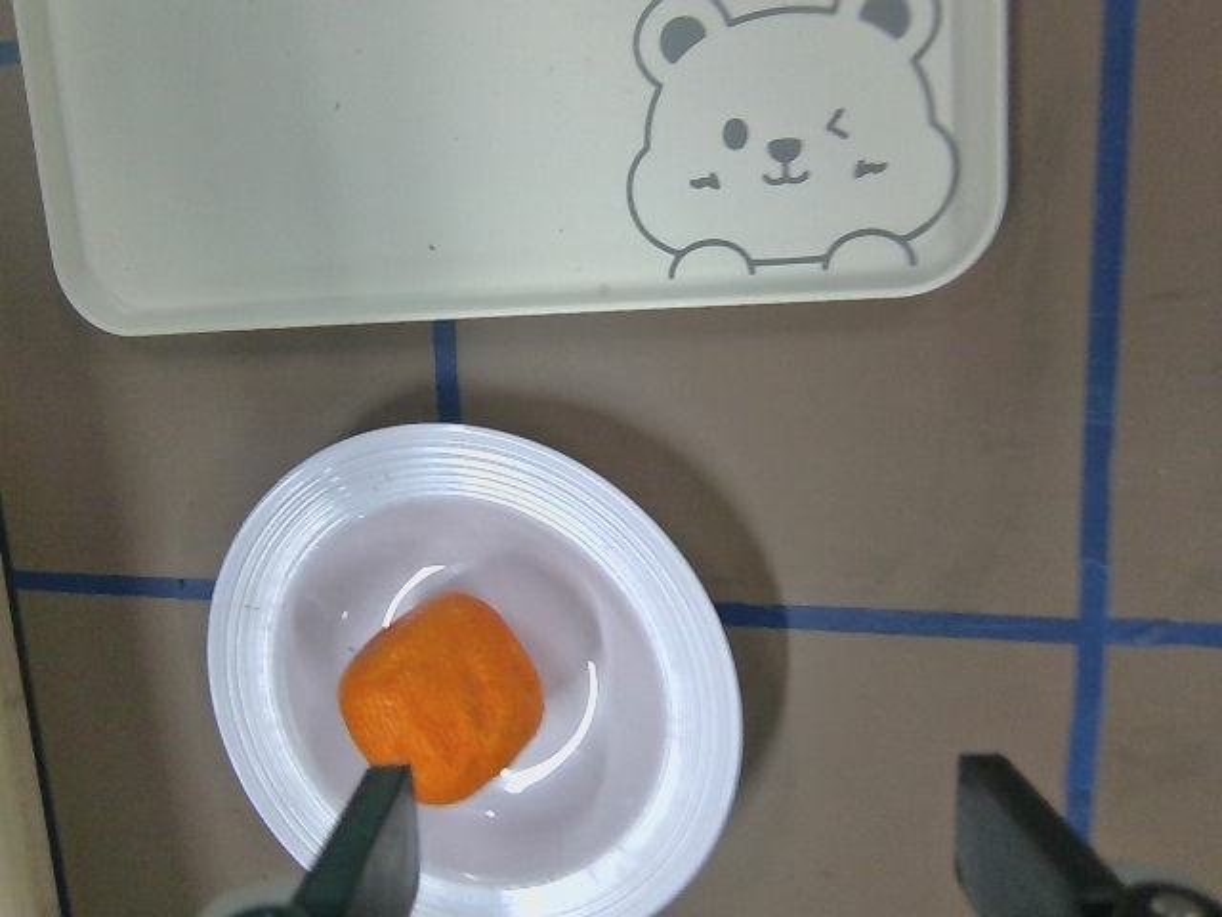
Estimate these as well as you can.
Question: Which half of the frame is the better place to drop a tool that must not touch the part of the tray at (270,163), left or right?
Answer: right

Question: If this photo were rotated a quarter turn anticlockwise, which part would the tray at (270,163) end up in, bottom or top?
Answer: bottom

